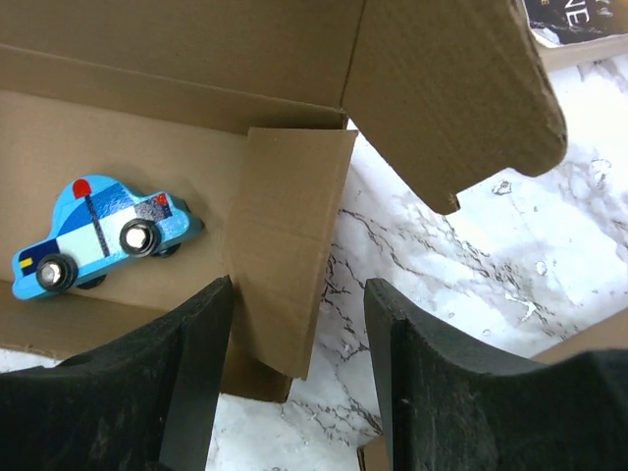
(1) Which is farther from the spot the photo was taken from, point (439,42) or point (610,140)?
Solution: It would be point (610,140).
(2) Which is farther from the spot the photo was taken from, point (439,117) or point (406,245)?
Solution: It would be point (406,245).
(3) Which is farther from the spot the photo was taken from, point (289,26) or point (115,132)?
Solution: It would be point (115,132).
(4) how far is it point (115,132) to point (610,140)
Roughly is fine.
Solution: 231 mm
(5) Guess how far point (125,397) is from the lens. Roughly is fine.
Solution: Somewhere near 63 mm.
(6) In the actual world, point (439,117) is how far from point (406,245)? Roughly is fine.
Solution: About 97 mm apart.
